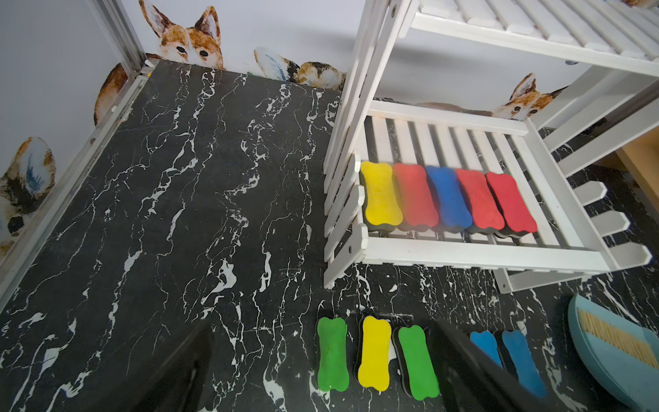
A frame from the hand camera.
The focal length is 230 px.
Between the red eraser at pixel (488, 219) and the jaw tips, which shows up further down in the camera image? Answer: the jaw tips
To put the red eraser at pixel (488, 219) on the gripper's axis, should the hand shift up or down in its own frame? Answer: down
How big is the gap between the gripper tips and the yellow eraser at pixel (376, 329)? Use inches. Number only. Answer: 9.4
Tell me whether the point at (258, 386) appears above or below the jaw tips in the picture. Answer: below
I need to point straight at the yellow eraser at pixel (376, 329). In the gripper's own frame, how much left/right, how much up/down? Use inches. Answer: right 2.7 / down 7.3
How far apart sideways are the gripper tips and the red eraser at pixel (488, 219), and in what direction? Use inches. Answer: right 6.6
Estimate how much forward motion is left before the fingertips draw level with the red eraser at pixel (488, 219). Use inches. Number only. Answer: 5.4
